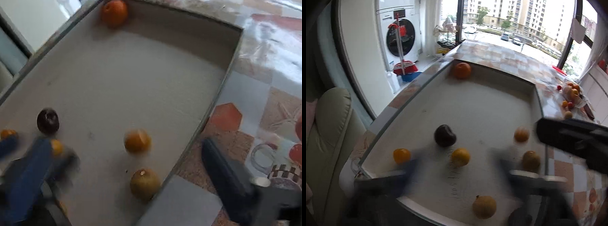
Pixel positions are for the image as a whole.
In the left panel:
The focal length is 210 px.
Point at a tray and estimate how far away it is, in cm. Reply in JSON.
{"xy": [131, 72], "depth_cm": 24.1}
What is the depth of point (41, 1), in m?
0.90
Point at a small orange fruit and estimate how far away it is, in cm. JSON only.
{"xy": [137, 141], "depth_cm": 16.7}
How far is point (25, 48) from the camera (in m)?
0.94
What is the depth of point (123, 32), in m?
0.28
